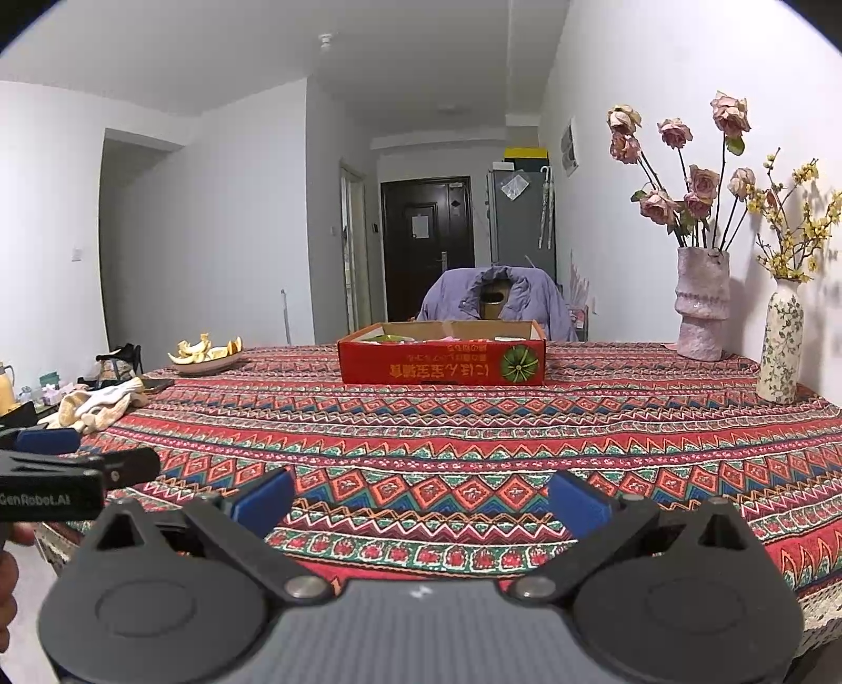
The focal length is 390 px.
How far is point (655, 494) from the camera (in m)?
0.28
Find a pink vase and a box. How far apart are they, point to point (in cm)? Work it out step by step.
Pink vase: at (703, 290), depth ≈ 63.4 cm
Box: at (474, 357), depth ≈ 58.3 cm
Difference in the image plane ≈ 51.5 cm
Depth difference = 63.4 − 58.3 = 5.1 cm
Distance = √(difference in the image plane² + depth difference²) = √(51.5² + 5.1²) = 51.8 cm
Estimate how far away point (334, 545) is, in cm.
24.9
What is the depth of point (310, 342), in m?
3.13
